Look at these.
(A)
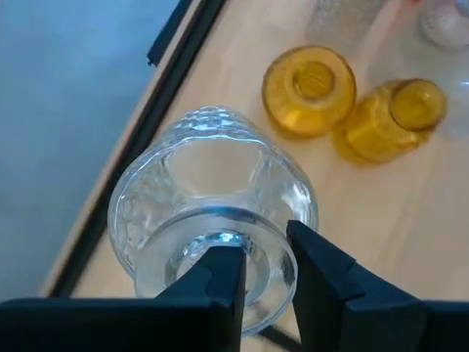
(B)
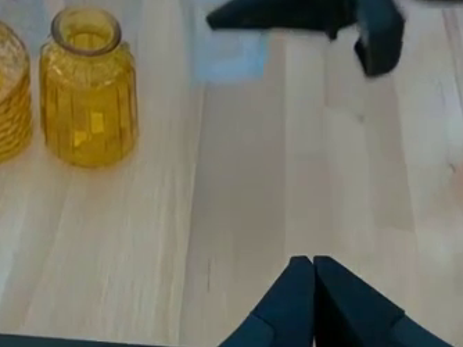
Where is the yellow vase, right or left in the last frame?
left

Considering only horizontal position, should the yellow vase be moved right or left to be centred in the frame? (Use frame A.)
left

